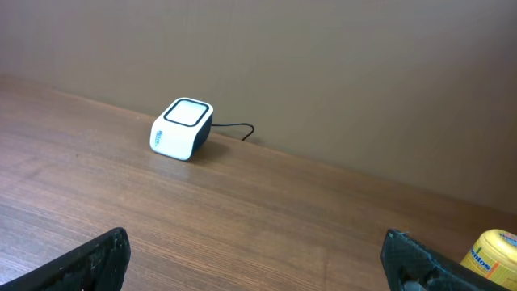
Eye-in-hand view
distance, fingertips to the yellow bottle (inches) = 14.3
